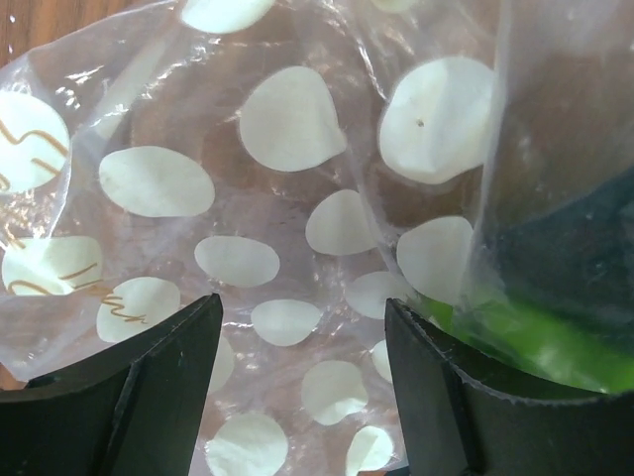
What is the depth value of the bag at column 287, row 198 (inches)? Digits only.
5
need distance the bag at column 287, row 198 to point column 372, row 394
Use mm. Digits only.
95
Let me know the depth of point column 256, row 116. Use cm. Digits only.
13
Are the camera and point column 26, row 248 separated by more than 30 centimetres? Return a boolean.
False
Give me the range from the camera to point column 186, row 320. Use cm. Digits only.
11
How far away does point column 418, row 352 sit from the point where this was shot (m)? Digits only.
0.10
